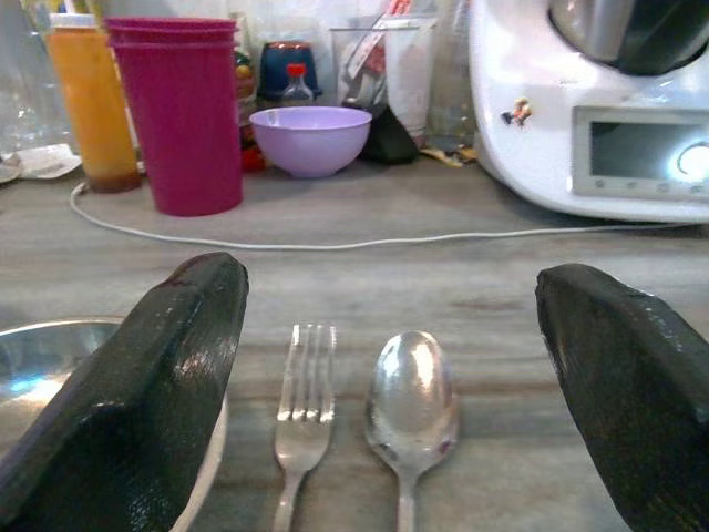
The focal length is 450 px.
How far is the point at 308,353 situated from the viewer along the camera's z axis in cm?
23.5

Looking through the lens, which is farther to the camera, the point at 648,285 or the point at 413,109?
the point at 413,109

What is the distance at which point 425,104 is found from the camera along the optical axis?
1.976ft

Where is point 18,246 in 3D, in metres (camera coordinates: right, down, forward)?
(-0.268, -0.011, 0.356)

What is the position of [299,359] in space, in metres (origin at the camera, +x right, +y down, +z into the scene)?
(-0.028, 0.051, 0.230)

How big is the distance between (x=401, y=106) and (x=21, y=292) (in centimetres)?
46.8

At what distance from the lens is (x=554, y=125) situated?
0.401 metres

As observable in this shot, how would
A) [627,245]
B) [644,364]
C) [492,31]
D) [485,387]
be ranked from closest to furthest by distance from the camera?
[644,364] → [485,387] → [627,245] → [492,31]

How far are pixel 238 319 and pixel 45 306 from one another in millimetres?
247

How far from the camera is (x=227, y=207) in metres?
0.430

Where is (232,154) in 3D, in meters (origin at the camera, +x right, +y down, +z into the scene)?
(-0.115, -0.099, 0.420)

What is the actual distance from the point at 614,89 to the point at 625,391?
427mm

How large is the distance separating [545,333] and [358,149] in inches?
17.53

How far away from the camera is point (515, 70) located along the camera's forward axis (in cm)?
42.3

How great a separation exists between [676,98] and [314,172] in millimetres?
352

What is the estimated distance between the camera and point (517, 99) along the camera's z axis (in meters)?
0.412

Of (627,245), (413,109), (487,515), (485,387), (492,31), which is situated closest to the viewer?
(487,515)

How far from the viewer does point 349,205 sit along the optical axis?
44.4cm

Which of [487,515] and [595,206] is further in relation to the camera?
[595,206]

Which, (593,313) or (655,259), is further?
(655,259)

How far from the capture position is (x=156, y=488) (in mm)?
63

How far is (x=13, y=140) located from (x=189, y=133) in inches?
14.79

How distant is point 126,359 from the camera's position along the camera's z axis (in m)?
0.062
